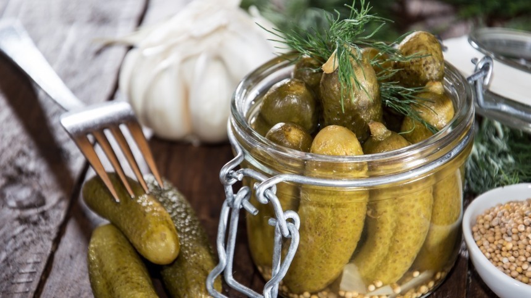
farther from camera: the pickled cucumber located at x=328, y=216 or the metal fork tines located at x=112, y=124? Tell me briefly.
The metal fork tines is the more distant one.
How far back from the lens is the garlic clove located at x=210, y=99 in centimeters? Tell me briefly.
It's about 47.8 cm away.
I'm curious how wide the metal fork tines located at x=112, y=124 is. I need it in centimeters. Tell me briefly.
Probably around 2.8 cm.
Actual length of the garlic clove located at x=210, y=99, please. I need it in centimeters. Tell me briefly.
Estimated 4.2 cm.
is the pickled cucumber located at x=328, y=216 thinner than 6 cm across
yep
Check whether the garlic clove located at x=210, y=99 measures more than 1 cm from side to side.
yep
